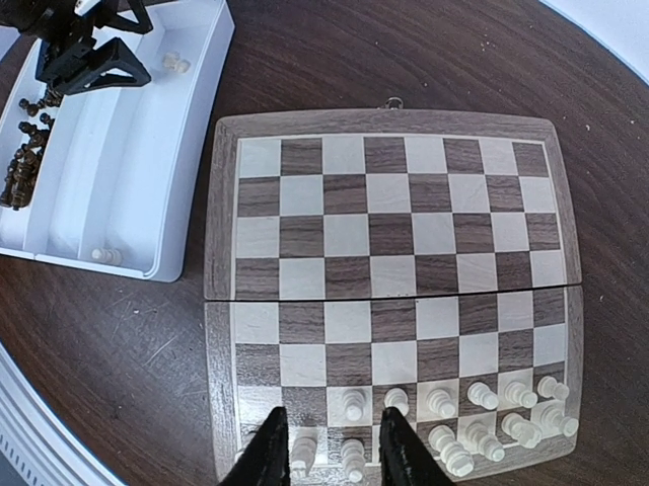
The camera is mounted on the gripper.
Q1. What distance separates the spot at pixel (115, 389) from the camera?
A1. Roughly 24.0 centimeters.

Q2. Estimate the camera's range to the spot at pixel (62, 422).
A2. The spot at pixel (62, 422) sits about 23.3 centimeters away.

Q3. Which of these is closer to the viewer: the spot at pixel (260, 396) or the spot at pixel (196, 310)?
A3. Should be the spot at pixel (260, 396).

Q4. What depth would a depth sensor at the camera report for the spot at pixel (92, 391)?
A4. That's 24.0 centimeters.

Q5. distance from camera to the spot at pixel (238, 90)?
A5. Around 28.6 centimeters.

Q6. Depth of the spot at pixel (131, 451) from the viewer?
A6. The spot at pixel (131, 451) sits about 23.0 centimeters away.

